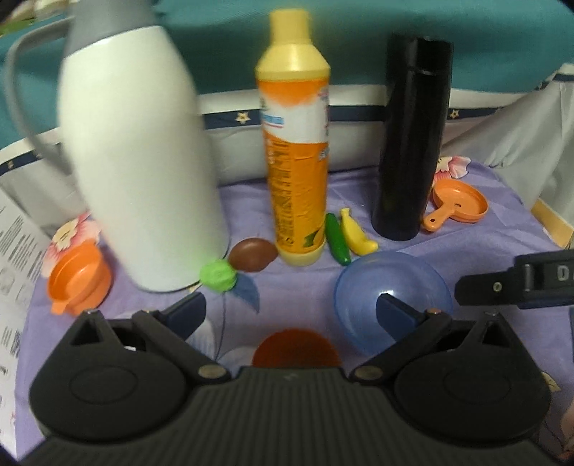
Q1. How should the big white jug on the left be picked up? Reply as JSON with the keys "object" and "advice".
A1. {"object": "white jug", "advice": "Grip it firmly by its handle and keep it upright in case it holds liquid."}

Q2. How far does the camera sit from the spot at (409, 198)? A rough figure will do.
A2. 269 millimetres.

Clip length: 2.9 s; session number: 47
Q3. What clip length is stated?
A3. 2.9 s

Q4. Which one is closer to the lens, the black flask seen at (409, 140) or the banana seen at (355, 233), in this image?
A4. The black flask.

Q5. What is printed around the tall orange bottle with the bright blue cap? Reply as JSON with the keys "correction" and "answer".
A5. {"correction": "The cap is yellow, not bright blue.", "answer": "A label with small text and graphics."}

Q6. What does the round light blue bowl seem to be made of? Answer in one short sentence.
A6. It seems to be made of plastic.

